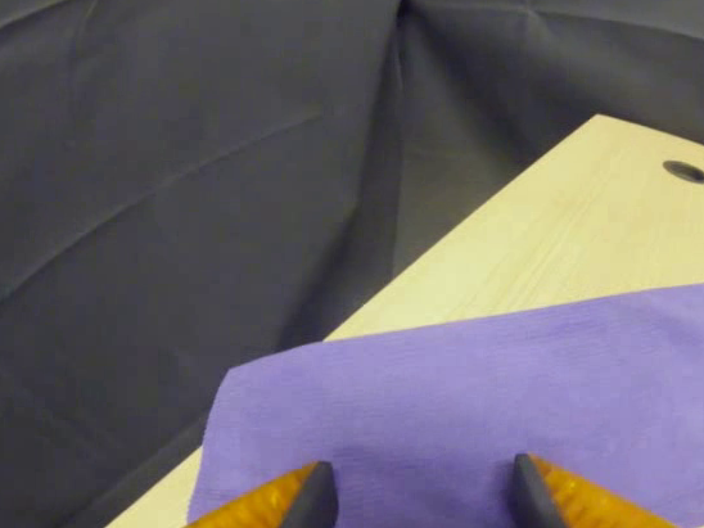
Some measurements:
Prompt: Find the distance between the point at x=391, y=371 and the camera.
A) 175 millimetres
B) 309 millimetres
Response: A) 175 millimetres

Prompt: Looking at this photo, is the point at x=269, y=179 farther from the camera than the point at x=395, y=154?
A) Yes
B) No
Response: B) No

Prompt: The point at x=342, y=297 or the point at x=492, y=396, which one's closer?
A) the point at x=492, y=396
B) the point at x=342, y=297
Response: A) the point at x=492, y=396

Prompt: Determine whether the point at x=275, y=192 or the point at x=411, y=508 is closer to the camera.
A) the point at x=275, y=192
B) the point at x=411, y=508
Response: B) the point at x=411, y=508

